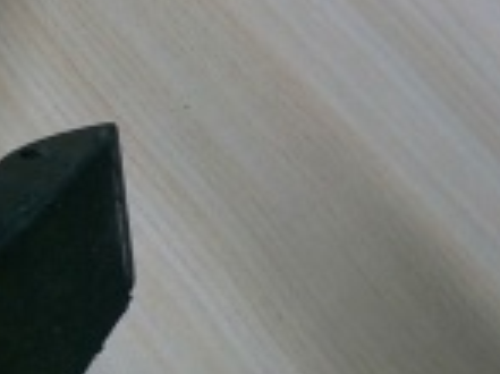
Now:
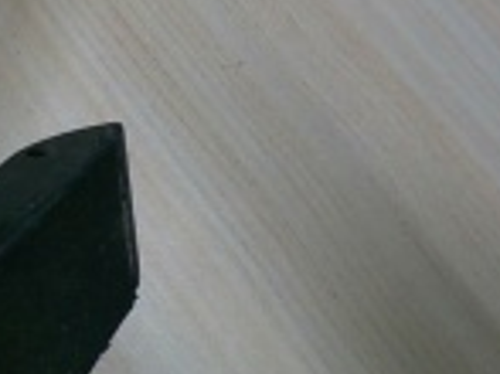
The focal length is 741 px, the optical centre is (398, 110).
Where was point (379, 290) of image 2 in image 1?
[321, 310]
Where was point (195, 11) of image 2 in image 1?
[144, 60]
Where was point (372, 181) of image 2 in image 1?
[312, 209]
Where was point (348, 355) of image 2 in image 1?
[294, 372]
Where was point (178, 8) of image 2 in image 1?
[128, 57]
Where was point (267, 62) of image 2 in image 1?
[212, 104]
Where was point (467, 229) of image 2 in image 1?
[401, 249]
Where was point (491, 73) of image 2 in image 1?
[419, 105]
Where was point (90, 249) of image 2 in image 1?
on the gripper
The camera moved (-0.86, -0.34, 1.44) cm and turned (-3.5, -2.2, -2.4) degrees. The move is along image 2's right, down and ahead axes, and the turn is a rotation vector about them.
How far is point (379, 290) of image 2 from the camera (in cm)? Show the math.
Same point in image 1: (321, 310)
Lens distortion: small
Corrected for the turn = (321, 310) rotated by (3.5, 2.2, 2.4) degrees = (343, 259)
Parallax in x = 343 - 379 = -36 px
Pixels from centre = 343 - 398 = -55 px
Depth = (focal length · move right - pixels from centre · move ahead) / parallax = (741 · (-0.86) - (-55) · 1.44) / (-36) = (-637.26 - (-79.2)) / (-36) = -558.06 / (-36) = 15.5 cm
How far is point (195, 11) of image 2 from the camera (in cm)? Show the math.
Same point in image 1: (144, 60)
Lens distortion: small
Corrected for the turn = (144, 60) rotated by (3.5, 2.2, 2.4) degrees = (177, 5)
Parallax in x = 177 - 195 = -18 px
Pixels from centre = 177 - 398 = -221 px
Depth = (focal length · move right - pixels from centre · move ahead) / parallax = (741 · (-0.86) - (-221) · 1.44) / (-18) = (-637.26 - (-318.24)) / (-18) = -319.02 / (-18) = 17.7 cm
